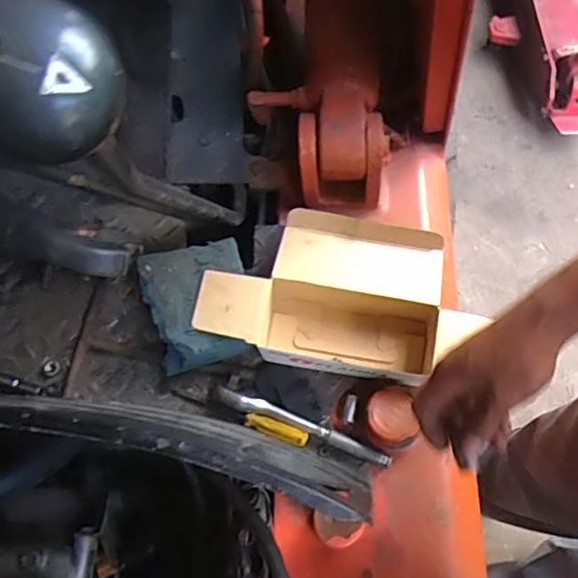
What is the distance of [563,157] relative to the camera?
1540mm

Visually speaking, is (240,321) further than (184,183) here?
No

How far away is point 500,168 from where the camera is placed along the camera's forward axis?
1539 millimetres

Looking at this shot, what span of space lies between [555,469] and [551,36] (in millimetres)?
1351

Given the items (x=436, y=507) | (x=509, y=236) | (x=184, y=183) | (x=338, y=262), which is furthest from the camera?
(x=509, y=236)

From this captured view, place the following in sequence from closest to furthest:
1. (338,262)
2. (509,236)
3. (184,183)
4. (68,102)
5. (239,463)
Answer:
(68,102) → (239,463) → (338,262) → (184,183) → (509,236)

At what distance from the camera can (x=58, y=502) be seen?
1.913 ft

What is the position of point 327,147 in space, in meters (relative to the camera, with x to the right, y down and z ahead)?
(0.042, -0.148, 0.602)

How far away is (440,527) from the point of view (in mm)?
552

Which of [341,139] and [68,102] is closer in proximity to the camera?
[68,102]

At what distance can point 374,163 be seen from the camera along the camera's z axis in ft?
2.024

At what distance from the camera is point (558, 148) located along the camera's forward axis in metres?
1.557

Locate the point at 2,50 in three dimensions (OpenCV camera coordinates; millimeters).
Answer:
(-72, -60, 153)

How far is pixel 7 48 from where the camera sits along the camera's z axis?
0.503 feet

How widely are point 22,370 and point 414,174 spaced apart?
499mm

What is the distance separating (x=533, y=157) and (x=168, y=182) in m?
1.199

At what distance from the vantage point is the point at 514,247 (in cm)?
142.9

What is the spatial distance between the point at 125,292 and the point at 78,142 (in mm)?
528

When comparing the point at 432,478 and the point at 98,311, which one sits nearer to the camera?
the point at 432,478

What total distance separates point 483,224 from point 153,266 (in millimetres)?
1098

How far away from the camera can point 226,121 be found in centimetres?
72.4

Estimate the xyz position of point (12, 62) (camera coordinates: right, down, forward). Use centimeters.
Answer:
(-7.0, -5.8, 15.3)

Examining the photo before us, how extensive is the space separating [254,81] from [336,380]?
381mm
